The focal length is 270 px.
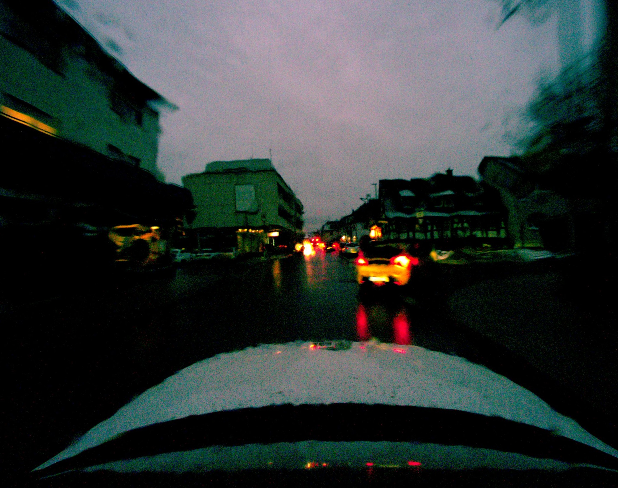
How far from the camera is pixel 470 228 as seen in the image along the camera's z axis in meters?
26.8

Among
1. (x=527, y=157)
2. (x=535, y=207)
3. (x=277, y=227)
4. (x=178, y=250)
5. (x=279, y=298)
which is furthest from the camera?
(x=277, y=227)

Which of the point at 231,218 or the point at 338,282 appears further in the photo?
the point at 231,218

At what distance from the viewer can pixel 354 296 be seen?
7566 millimetres

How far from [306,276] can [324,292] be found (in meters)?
3.88

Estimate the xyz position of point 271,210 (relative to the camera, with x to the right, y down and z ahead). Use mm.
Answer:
(-5017, -4417, 36675)

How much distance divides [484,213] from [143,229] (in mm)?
28770

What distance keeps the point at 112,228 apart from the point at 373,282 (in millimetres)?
9768

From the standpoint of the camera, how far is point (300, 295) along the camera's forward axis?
7718 millimetres

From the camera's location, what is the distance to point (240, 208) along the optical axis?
121 feet

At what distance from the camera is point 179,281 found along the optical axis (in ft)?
40.0

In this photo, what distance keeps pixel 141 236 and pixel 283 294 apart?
8076 millimetres

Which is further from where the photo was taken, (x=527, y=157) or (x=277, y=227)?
(x=277, y=227)

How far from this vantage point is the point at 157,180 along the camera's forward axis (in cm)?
1278

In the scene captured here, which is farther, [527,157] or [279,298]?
[279,298]

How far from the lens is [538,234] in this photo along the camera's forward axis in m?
23.9

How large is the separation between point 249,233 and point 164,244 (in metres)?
23.2

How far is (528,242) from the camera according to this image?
24117 mm

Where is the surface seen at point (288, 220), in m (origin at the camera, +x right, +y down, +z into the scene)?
(-3.85, -4.55, 52.37)

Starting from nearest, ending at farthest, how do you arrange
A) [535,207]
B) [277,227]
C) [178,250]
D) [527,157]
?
[527,157] → [178,250] → [535,207] → [277,227]

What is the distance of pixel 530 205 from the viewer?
79.0 ft

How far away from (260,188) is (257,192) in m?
0.74

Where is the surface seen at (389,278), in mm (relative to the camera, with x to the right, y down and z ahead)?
(2251, 960, 7363)
